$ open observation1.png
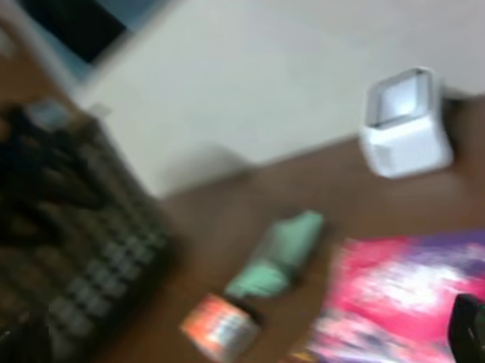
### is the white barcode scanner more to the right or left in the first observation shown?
right

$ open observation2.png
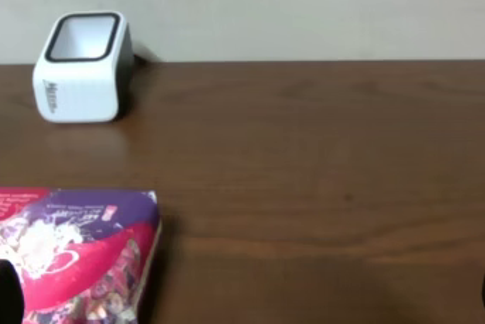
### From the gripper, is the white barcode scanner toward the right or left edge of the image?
left

